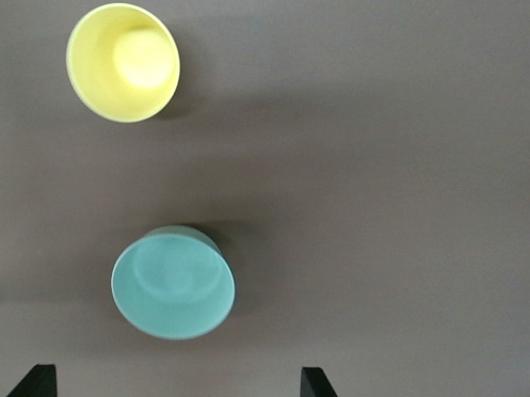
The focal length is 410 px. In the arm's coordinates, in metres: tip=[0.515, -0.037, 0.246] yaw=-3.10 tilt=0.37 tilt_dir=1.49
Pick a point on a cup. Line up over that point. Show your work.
Cup: at (122, 51)
Where the gripper would land: (206, 163)
Gap right in the picture ≈ -0.069 m
Gap up in the picture ≈ 0.101 m
Picture right, in the arm's axes = (cos(yaw), sin(yaw)) = (cos(-3.10), sin(-3.10)) = (-0.999, -0.042)
Picture up, in the arm's axes = (-sin(yaw), cos(yaw)) = (0.042, -0.999)
Move = gap right * picture right + gap up * picture up = -0.069 * (-0.999, -0.042) + 0.101 * (0.042, -0.999) = (0.073, -0.098) m
New position = tip + move = (0.515, -0.037) + (0.073, -0.098) = (0.588, -0.135) m
Distance to move = sqrt(0.073^2 + (-0.098)^2) = 0.122 m
Already lined up (within 0.02 m)? 0.122 >= 0.02, so no
